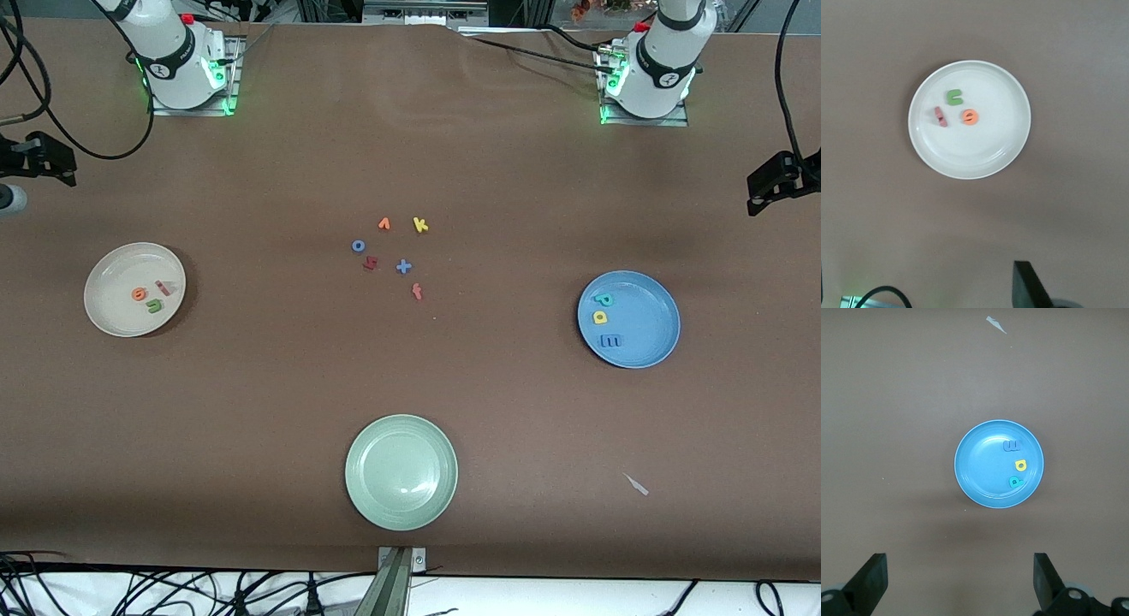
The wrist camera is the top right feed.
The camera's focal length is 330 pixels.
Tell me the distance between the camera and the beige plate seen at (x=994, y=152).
The distance between the lens and the beige plate seen at (x=994, y=152) is 571 mm.
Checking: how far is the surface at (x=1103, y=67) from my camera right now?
From where the picture was taken, the surface at (x=1103, y=67) is about 547 mm away.
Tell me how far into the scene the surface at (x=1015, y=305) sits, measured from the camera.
From the lens, the surface at (x=1015, y=305) is about 147 mm away.
